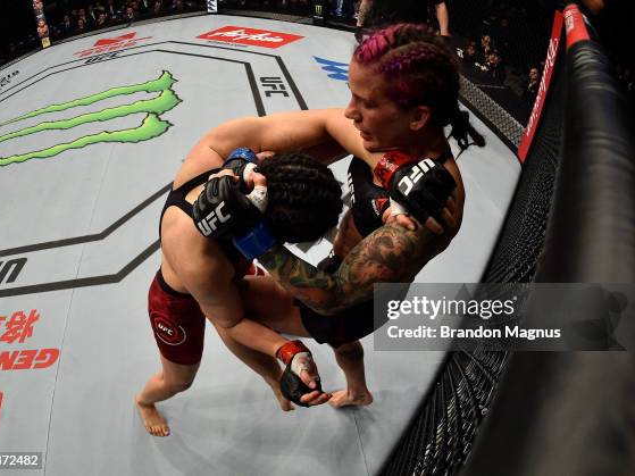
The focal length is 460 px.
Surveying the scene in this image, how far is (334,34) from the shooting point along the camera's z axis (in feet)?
24.3

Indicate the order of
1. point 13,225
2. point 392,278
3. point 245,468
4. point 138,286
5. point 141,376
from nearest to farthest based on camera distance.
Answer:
point 392,278 → point 245,468 → point 141,376 → point 138,286 → point 13,225

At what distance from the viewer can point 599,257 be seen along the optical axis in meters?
0.69

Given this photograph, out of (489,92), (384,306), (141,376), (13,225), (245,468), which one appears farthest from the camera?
(489,92)

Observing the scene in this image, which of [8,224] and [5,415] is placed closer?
[5,415]

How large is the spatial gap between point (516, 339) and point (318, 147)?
118 centimetres

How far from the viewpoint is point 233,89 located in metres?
5.28

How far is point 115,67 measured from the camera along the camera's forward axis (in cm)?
650

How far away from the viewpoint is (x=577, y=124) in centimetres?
120

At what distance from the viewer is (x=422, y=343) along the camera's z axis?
7.79 feet

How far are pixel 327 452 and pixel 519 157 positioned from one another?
9.80 feet

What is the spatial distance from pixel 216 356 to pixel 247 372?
202 mm

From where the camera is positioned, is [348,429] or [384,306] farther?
[348,429]

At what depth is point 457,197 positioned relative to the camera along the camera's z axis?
132 centimetres

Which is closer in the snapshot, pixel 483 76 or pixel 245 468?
pixel 245 468

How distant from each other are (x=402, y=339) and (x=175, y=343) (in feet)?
4.36

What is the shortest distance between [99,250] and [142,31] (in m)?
6.90

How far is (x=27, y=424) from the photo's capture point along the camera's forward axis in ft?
6.94

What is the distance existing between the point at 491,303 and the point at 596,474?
191 cm

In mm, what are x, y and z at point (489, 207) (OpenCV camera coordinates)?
(1207, -216, 3261)

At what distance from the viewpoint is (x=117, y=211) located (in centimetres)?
344

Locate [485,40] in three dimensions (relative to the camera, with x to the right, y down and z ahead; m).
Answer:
(2.03, -2.39, 5.60)

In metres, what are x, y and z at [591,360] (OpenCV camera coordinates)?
(0.32, 0.14, 0.54)
